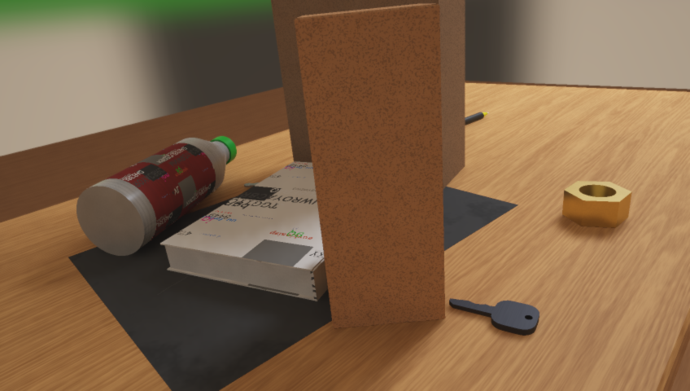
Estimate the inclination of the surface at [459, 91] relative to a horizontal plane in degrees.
90
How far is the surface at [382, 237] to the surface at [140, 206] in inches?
8.0
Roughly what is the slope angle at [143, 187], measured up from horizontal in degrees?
47
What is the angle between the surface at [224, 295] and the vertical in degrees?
90
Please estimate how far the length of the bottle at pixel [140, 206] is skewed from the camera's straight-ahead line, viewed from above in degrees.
17
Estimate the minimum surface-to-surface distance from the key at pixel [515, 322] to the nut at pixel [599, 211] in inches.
4.5
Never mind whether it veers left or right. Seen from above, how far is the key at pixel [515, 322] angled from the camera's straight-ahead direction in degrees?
57
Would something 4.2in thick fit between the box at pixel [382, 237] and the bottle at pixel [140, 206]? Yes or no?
Yes
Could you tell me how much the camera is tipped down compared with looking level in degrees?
22
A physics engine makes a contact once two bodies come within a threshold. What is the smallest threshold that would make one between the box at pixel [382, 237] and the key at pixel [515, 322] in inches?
0.2
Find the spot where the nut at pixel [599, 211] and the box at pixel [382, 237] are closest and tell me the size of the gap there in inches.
5.0
